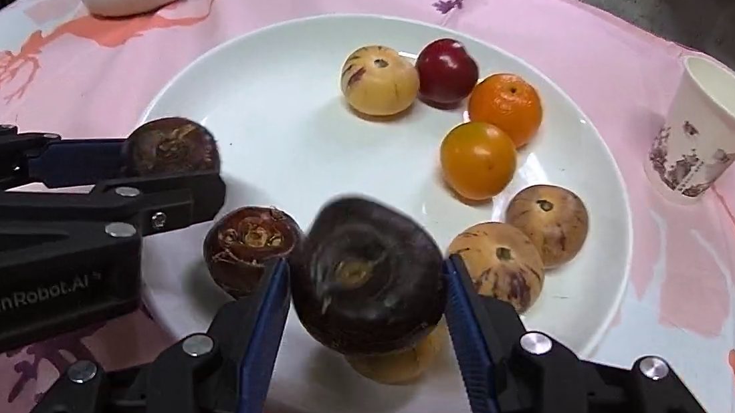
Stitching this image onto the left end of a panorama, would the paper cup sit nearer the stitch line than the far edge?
Yes.

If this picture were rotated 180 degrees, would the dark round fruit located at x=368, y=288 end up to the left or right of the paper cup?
Right.

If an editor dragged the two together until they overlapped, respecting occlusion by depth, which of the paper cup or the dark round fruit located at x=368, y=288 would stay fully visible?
The dark round fruit.

